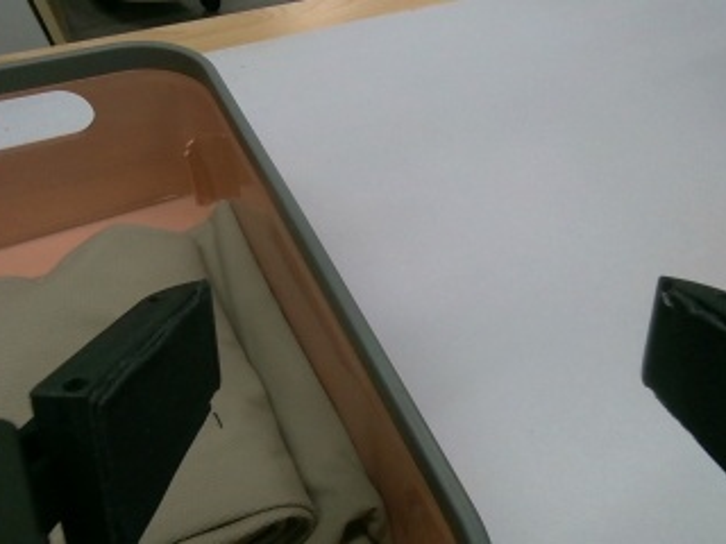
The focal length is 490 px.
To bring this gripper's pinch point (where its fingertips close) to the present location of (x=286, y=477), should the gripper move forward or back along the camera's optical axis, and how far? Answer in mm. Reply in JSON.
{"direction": "forward", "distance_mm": 37}

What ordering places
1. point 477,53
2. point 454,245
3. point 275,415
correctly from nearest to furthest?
point 275,415
point 454,245
point 477,53

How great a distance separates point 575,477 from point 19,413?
0.209 meters

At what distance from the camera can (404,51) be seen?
396 millimetres

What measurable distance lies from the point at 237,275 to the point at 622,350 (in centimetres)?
18.8

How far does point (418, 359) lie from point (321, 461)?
0.265ft

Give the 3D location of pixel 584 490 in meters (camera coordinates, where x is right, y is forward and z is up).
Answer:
(0.090, 0.197, -0.089)

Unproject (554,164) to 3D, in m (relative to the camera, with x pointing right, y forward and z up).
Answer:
(0.126, 0.319, 0.071)

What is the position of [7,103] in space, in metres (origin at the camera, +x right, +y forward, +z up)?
(-0.239, 0.337, 0.114)

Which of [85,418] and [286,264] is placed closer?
[85,418]

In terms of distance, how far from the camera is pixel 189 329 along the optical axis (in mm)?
82

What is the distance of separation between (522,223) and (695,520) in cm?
16.4

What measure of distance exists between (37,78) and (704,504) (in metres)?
0.331

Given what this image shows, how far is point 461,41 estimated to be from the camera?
1.343 feet

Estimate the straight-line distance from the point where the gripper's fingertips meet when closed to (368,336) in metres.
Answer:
0.027

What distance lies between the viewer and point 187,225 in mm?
273

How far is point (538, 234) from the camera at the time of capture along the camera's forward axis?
0.281 meters

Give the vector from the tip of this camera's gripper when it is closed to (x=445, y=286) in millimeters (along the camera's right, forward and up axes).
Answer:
(31, 144, 0)

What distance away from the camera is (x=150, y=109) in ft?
0.791

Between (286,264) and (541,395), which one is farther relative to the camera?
(541,395)

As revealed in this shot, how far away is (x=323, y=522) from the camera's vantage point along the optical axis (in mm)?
152

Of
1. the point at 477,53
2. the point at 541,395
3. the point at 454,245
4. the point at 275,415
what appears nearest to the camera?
the point at 275,415

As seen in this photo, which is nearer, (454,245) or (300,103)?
(454,245)

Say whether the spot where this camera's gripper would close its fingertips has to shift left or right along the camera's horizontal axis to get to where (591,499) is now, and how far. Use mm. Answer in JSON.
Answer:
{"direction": "right", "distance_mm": 79}

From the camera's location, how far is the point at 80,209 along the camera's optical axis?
26.3cm

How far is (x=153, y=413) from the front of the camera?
0.071 metres

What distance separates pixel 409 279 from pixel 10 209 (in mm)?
202
